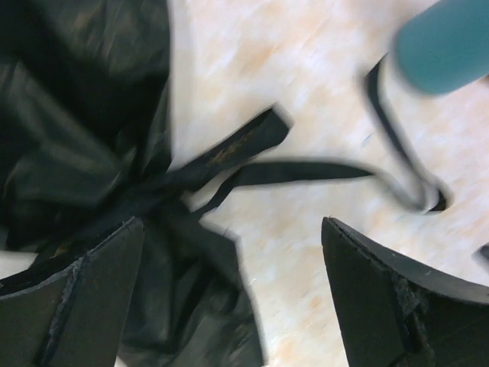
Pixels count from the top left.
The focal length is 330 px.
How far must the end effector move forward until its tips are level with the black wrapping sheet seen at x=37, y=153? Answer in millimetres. Around 53 millimetres
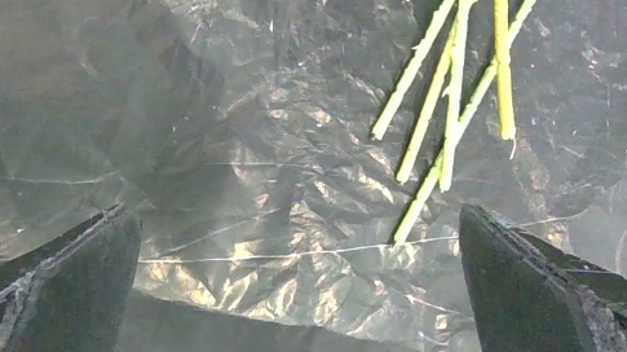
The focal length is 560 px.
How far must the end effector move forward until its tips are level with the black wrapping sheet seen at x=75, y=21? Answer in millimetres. Around 83 millimetres
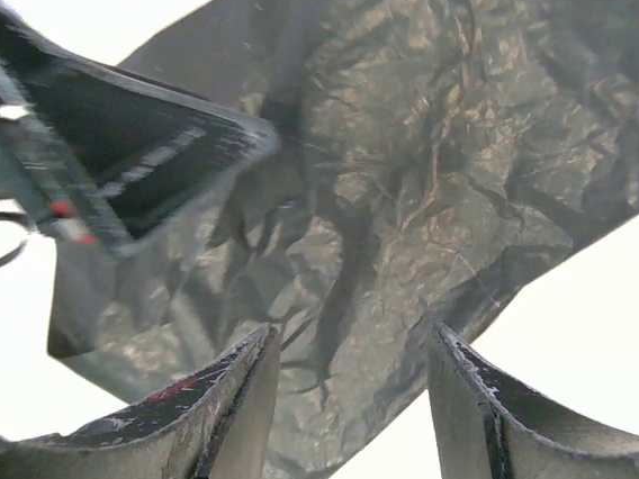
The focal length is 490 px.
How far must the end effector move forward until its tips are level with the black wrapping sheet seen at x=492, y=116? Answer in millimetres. Around 132 millimetres
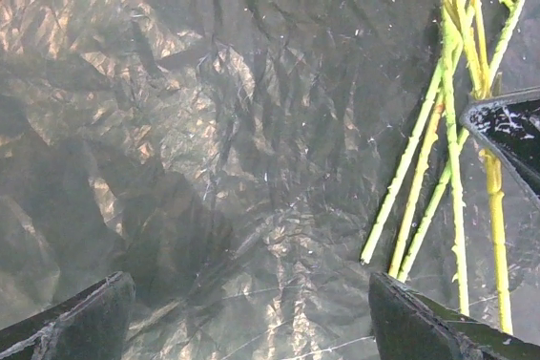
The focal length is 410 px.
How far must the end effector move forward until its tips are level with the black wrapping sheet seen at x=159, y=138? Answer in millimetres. Around 73 millimetres
